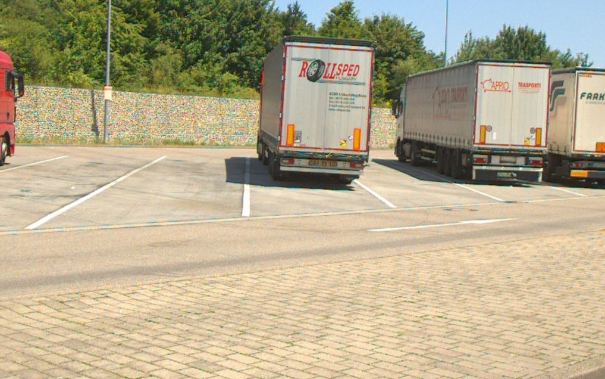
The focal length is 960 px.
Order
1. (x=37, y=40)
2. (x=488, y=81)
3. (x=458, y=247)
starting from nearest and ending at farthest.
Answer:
(x=458, y=247) → (x=488, y=81) → (x=37, y=40)

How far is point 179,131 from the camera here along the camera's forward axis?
170ft

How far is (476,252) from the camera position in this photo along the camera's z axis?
12.1 metres

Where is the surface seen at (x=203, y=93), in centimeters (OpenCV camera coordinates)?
(-585, -538, 5611)

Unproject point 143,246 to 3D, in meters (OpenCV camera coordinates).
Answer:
(-2.16, 0.74, 13.07)

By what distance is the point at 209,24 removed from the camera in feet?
188

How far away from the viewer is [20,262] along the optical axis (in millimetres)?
11227

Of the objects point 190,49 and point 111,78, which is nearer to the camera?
point 111,78

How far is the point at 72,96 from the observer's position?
4694cm

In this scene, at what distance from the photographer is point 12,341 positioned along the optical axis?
20.9 feet

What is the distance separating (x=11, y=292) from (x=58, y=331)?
260 cm

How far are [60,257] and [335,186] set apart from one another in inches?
658

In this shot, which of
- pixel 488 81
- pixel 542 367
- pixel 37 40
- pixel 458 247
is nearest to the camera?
pixel 542 367

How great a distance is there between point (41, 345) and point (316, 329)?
6.64 feet

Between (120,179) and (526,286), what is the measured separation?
1809 cm

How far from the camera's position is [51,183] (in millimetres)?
24117

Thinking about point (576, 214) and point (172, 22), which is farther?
point (172, 22)

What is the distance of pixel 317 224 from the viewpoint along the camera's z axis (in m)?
17.2

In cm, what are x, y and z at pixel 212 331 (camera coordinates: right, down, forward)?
(-66, 98, 702)

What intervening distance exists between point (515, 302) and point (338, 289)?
5.25 feet

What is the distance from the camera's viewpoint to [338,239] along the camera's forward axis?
14.5 m

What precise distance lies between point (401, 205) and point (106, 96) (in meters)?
27.2
